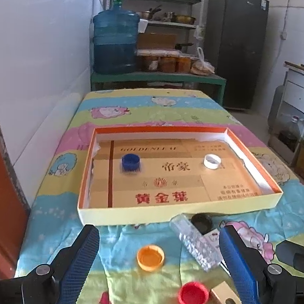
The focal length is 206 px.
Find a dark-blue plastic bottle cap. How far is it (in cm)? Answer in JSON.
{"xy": [130, 162], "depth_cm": 34.9}
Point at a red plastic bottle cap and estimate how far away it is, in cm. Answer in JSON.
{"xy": [193, 295], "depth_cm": 18.7}
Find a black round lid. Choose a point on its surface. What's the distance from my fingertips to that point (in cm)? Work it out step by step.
Where the fingertips would meet: at (160, 227), depth ~ 13.1 cm
Black round lid: at (202, 221), depth ~ 26.3 cm
Forward = object depth - fingertip depth = 26.3 - 13.1 = 13.2 cm
Right of the fingertips ~ 5.4 cm
Down from the fingertips ~ 2.8 cm
Straight-line distance = sqrt(forward**2 + right**2 + down**2) = sqrt(13.2**2 + 5.4**2 + 2.8**2) = 14.5 cm
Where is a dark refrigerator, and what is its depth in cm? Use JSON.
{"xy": [236, 48], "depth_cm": 183.1}
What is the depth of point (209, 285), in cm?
20.1
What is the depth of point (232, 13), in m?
1.56
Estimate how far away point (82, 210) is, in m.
0.23
